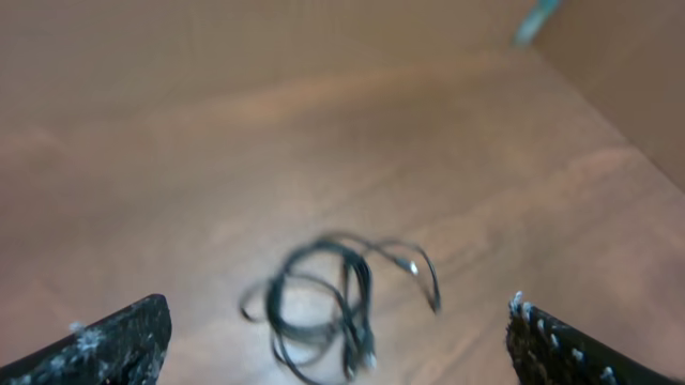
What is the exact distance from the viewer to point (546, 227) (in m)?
0.625

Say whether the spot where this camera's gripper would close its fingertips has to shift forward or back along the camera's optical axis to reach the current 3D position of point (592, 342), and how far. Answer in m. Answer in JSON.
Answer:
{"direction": "back", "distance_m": 0.026}

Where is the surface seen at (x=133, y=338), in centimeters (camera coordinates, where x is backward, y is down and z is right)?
(-7.9, 3.3, -4.8)

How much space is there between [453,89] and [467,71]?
3.55 inches

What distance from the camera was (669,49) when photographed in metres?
0.720

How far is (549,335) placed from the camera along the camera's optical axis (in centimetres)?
7.7

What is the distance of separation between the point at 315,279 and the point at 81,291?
278mm

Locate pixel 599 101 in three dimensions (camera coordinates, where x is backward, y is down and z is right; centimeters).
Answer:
(-85.5, -23.0, 63.6)

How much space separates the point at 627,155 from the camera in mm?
797

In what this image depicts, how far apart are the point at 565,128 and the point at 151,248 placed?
0.861 m

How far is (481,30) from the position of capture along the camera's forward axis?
0.833 m

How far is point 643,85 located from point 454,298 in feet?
2.298

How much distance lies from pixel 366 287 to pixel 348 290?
27mm

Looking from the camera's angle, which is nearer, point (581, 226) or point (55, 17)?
point (55, 17)

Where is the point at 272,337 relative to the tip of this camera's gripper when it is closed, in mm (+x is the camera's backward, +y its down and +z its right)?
(-333, 144, -87)

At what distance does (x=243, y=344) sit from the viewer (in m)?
0.416

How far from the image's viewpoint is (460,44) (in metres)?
0.838

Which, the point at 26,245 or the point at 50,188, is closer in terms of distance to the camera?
the point at 26,245

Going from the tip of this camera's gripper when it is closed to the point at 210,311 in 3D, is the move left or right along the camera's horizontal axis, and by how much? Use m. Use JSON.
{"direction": "left", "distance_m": 0.163}

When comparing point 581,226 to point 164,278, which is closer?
point 164,278

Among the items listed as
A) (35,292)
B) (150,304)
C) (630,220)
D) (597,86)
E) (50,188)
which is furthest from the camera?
(597,86)

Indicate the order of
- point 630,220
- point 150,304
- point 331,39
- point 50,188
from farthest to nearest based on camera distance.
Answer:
point 630,220 → point 331,39 → point 50,188 → point 150,304

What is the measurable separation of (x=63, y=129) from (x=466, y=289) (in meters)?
0.639

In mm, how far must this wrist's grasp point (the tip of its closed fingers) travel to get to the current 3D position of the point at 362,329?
391

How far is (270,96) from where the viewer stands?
63.0 cm

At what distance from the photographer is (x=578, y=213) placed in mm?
661

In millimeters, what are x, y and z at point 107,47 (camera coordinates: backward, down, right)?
(-458, -195, -315)
